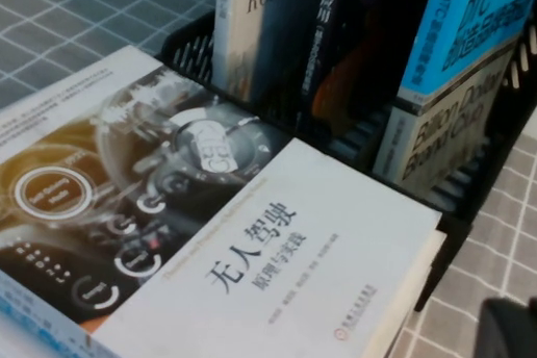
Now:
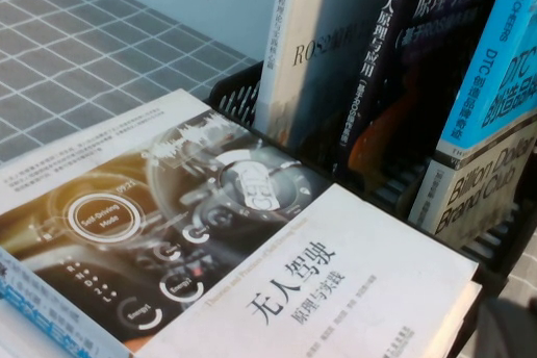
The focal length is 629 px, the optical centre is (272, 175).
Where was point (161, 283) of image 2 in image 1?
[117, 259]
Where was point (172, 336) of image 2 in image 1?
[129, 313]
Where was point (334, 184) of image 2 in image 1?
[294, 139]
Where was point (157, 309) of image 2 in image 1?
[113, 286]
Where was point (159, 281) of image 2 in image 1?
[114, 257]
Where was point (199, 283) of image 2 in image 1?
[156, 256]
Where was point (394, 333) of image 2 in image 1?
[357, 292]
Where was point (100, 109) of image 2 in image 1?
[53, 65]
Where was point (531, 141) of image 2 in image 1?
[498, 75]
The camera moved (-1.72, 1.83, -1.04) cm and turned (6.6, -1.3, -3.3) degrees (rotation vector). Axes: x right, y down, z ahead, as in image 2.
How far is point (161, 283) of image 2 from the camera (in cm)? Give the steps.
In image 1: (117, 259)
Lens distortion: small
Corrected for the turn = (117, 259) rotated by (-6.6, 1.3, 3.3) degrees = (122, 325)
Parallax in y = 325 - 283 = 42 px
Pixels from centre = 325 - 175 = 150 px
Depth = (focal length * move down - pixels from centre * move ahead) / parallax = (629 * 1.83 - 150 * (-1.04)) / 42 = (1151.07 - (-156)) / 42 = 1307.07 / 42 = 31.1 cm
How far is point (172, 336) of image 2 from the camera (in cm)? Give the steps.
In image 1: (129, 313)
Lens distortion: small
Corrected for the turn = (129, 313) rotated by (-6.6, 1.3, 3.3) degrees = (130, 382)
Parallax in y = 382 - 336 = 46 px
Pixels from centre = 382 - 175 = 207 px
Depth = (focal length * move down - pixels from centre * move ahead) / parallax = (629 * 1.83 - 207 * (-1.04)) / 46 = (1151.07 - (-215.28)) / 46 = 1366.35 / 46 = 29.7 cm
